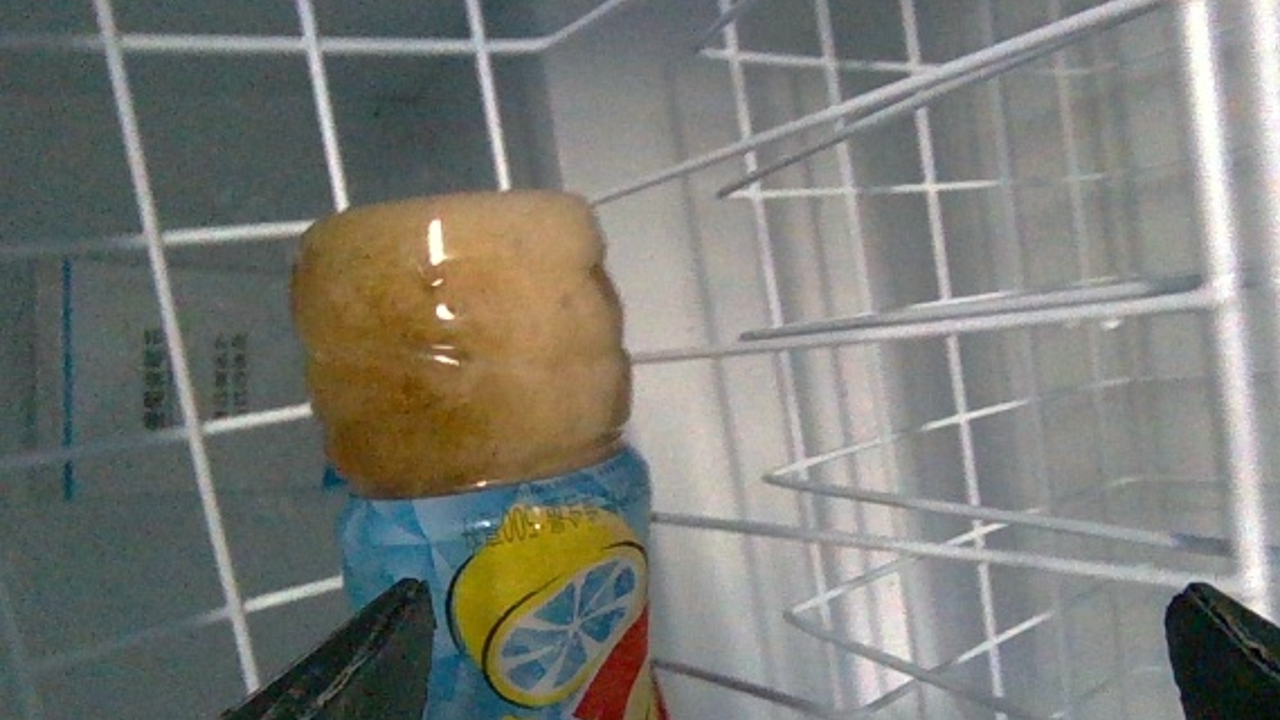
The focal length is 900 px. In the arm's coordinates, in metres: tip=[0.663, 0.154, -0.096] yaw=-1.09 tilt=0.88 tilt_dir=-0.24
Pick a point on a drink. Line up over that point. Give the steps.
Drink: pixel (507, 608)
Spot straight below the gripper: (534, 573)
Offset right in the picture ≈ -0.003 m
Offset up in the picture ≈ -0.005 m
Picture right, in the arm's axes = (cos(yaw), sin(yaw)) = (cos(-1.09), sin(-1.09)) = (0.462, -0.887)
Picture up, in the arm's axes = (-sin(yaw), cos(yaw)) = (0.887, 0.462)
Move = offset right · picture right + offset up · picture up = -0.003 · (0.462, -0.887) + (-0.005) · (0.887, 0.462) = (-0.006, 0.000) m
Target = tip + move = (0.663, 0.154) + (-0.006, 0.000) = (0.657, 0.154) m
Distance to move = √((-0.006)² + 0.000²) = 0.006 m
Lined up before the move (within 0.02 m)? 0.006 < 0.02, so yes
